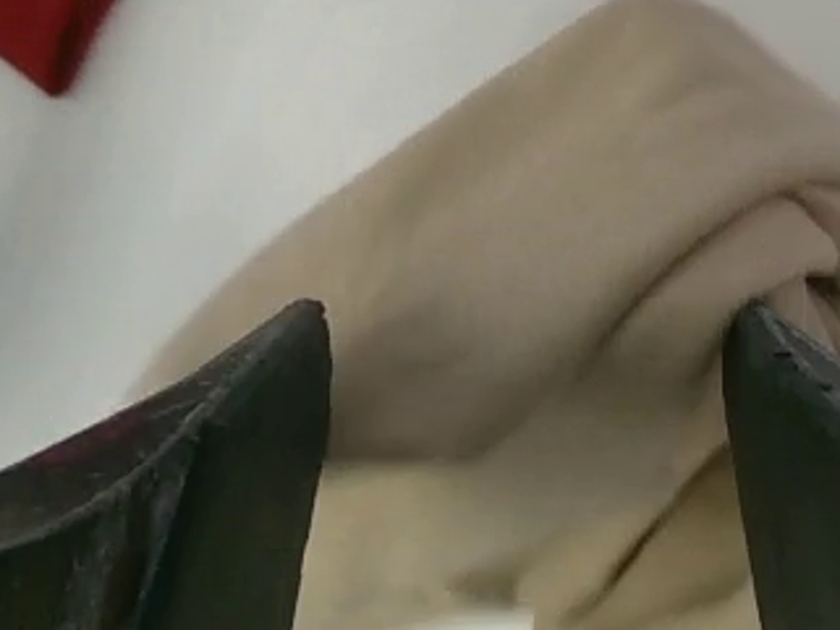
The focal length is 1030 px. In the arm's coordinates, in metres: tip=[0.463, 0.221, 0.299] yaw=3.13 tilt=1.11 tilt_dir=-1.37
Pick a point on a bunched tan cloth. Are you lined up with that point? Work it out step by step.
Bunched tan cloth: pixel (582, 254)
Where the gripper would land if it went straight down: (541, 322)
Gap right in the image ≈ 0.006 m
Gap up in the image ≈ 0.010 m
Image right, in the arm's axes = (cos(yaw), sin(yaw)) = (cos(3.13), sin(3.13)) = (-1.000, 0.012)
Image up, in the arm's axes = (-sin(yaw), cos(yaw)) = (-0.012, -1.000)
Move = gap right × image right + gap up × image up = 0.006 × (-1.000, 0.012) + 0.010 × (-0.012, -1.000) = (-0.006, -0.010) m
New position = tip + move = (0.463, 0.221) + (-0.006, -0.010) = (0.457, 0.211) m
Distance to move = √((-0.006)² + (-0.010)²) = 0.012 m
Lined up (within 0.02 m)? 0.012 < 0.02, so yes
